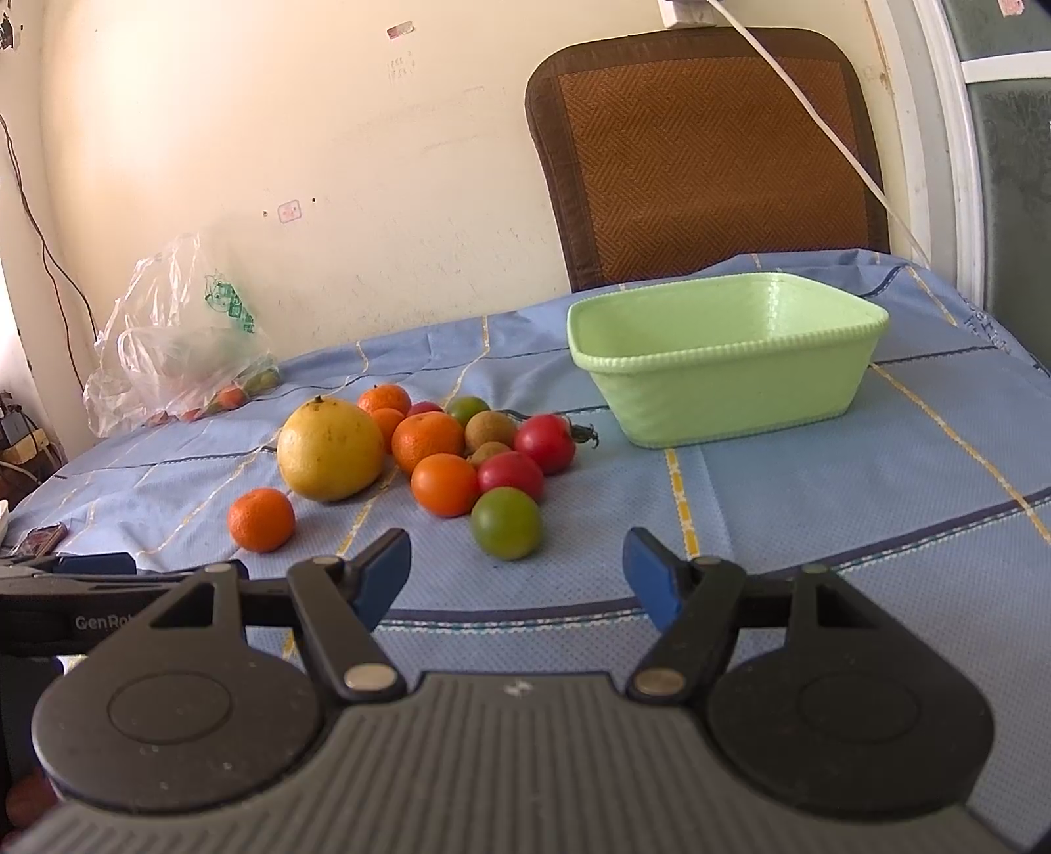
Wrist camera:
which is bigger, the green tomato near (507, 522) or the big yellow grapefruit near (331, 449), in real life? The big yellow grapefruit.
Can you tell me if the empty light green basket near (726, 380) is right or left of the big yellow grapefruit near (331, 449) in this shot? Right.
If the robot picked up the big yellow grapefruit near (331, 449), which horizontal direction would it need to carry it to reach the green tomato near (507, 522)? Right.
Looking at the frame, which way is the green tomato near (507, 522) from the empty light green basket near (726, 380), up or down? Down.
